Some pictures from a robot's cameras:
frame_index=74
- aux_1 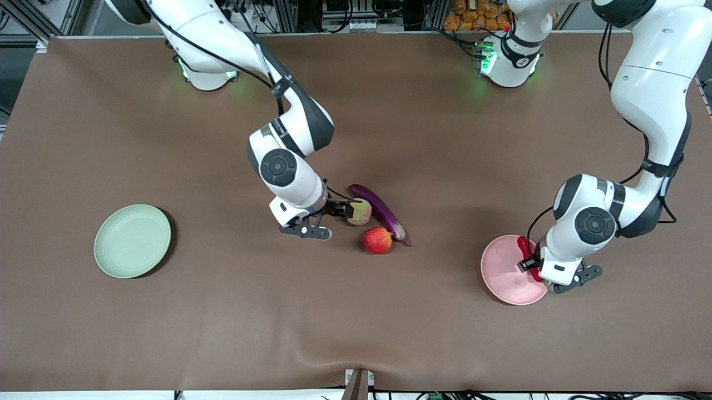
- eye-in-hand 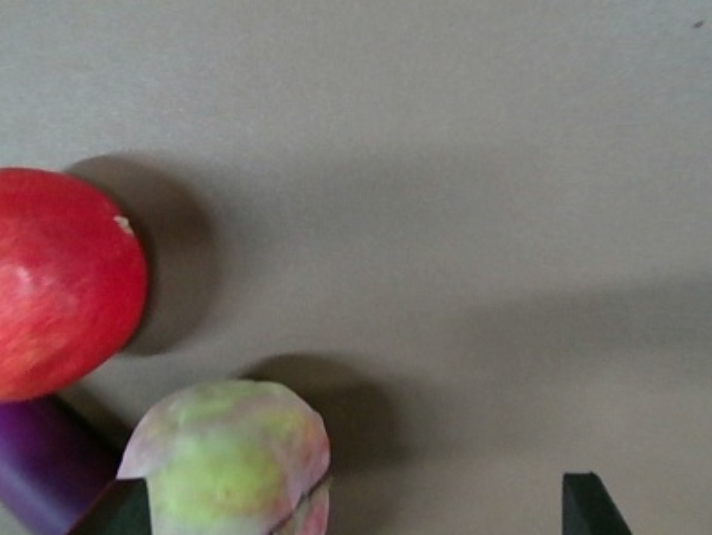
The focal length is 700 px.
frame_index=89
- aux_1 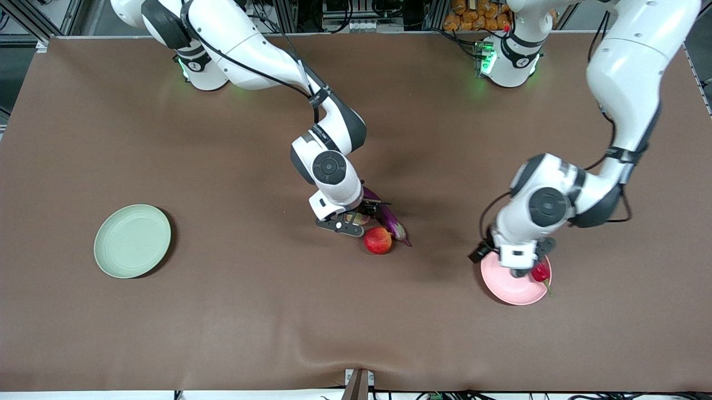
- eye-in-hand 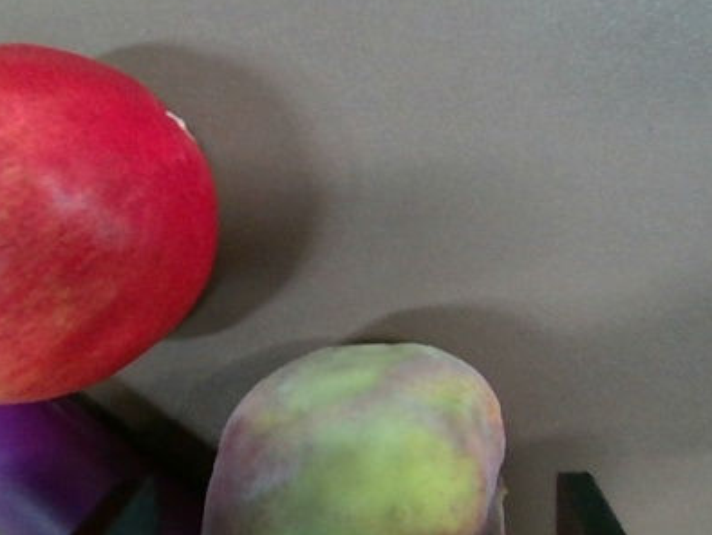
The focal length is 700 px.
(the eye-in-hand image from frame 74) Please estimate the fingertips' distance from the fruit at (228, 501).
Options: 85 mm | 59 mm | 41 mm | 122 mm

59 mm

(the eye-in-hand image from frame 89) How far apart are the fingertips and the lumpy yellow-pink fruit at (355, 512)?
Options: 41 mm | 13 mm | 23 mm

41 mm

